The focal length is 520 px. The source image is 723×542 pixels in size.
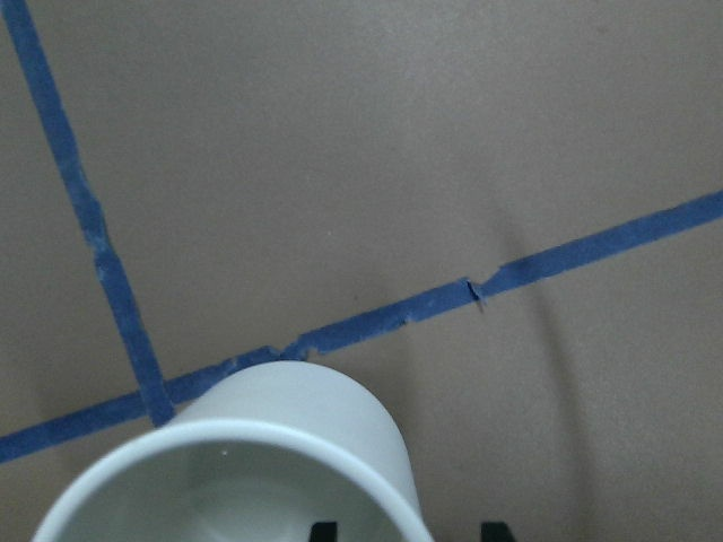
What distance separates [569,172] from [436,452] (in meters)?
0.114

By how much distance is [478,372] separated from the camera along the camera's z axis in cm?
19.2

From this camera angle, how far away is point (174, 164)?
7.56 inches

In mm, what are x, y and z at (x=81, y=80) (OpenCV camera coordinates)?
(-103, -69, 191)

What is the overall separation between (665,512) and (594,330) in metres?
0.073

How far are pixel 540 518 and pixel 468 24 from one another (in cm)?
18.3

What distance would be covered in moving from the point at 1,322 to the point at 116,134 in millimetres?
82

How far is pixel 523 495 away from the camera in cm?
19.3

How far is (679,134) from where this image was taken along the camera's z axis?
18.9 centimetres

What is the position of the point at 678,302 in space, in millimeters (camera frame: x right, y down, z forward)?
(115, 12, 190)

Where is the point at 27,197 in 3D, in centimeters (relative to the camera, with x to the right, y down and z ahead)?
(-12.4, -2.7, 19.3)

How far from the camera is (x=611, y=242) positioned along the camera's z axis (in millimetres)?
190

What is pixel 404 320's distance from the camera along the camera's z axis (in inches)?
7.58

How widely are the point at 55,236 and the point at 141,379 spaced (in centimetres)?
6.2

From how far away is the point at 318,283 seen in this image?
0.192 metres

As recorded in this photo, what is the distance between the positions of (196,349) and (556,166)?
148mm

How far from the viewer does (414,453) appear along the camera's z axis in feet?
0.636

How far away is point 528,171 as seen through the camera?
7.49 inches
